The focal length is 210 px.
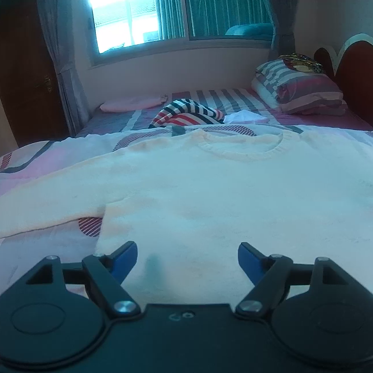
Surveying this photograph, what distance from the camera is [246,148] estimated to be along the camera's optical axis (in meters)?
0.32

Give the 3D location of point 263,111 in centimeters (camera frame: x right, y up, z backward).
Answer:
(45.8, 45.6, -117.8)

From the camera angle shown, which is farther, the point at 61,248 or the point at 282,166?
the point at 282,166

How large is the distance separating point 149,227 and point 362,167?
1.081 feet

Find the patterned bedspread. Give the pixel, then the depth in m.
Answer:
(36,160), 0.374 m

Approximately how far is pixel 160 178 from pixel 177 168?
0.03 meters

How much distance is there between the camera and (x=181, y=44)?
58.99 inches

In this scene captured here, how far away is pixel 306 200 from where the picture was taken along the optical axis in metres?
0.23

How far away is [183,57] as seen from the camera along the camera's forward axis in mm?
1550

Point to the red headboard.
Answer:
[366, 74]

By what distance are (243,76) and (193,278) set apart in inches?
72.35

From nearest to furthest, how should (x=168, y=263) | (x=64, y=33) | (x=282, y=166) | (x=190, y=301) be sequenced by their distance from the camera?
(x=190, y=301), (x=168, y=263), (x=282, y=166), (x=64, y=33)

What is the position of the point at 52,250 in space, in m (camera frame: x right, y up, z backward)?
(-0.152, -0.070, -0.199)

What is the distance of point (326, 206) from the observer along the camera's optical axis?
0.22 m

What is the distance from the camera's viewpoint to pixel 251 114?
3.466ft

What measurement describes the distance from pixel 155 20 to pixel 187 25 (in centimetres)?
30.9

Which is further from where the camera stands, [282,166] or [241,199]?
[282,166]

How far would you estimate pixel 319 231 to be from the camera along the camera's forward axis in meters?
0.19

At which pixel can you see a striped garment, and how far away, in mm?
(188, 114), 804 mm

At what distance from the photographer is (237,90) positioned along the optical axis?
1.59 meters
